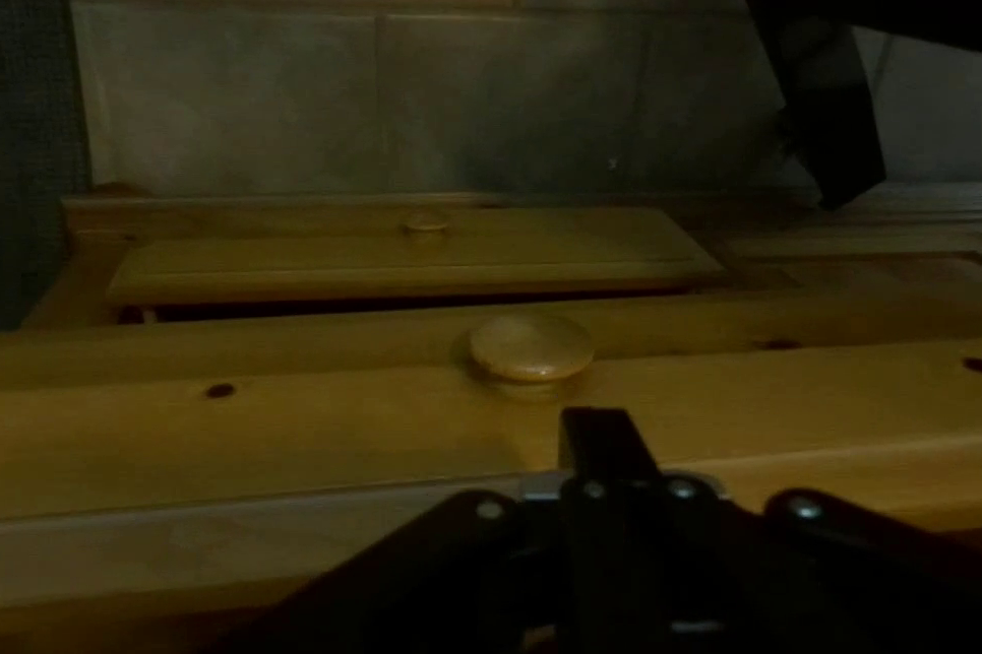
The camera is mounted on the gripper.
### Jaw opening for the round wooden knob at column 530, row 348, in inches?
About 1.7in, judging by the image.

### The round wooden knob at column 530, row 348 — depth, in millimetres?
Roughly 261mm.

